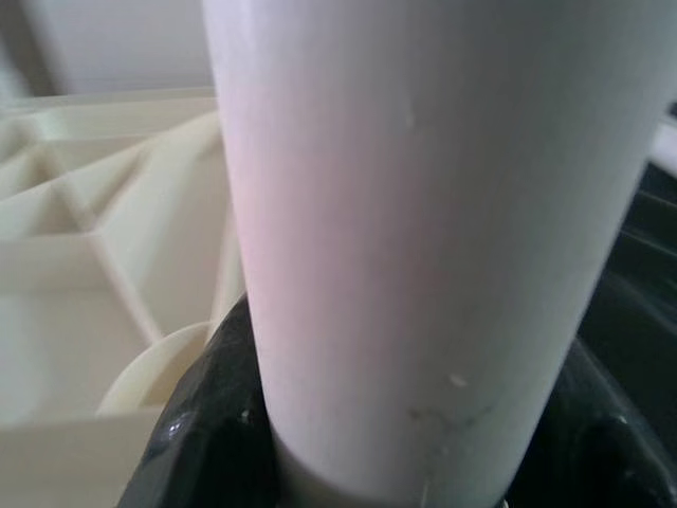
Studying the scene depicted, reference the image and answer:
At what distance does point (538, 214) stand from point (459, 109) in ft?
0.049

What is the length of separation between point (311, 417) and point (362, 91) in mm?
39

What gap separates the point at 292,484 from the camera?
2.39 inches

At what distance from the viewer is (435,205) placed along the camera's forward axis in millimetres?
45

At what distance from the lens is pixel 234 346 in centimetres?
6.2

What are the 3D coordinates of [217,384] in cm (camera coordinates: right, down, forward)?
(-1.6, 1.8, 5.7)

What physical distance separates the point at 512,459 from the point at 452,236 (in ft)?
0.110

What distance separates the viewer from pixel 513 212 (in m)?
0.045

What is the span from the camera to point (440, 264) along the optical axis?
0.157ft

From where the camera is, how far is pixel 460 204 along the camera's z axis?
0.147 ft

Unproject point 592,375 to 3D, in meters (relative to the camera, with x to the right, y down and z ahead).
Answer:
(0.035, 0.018, 0.059)

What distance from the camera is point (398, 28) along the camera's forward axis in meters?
0.039

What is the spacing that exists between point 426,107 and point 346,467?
0.044 m

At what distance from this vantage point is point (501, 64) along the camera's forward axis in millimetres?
38

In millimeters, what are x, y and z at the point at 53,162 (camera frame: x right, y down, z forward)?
(-221, -66, 331)

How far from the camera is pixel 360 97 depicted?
4.1 cm
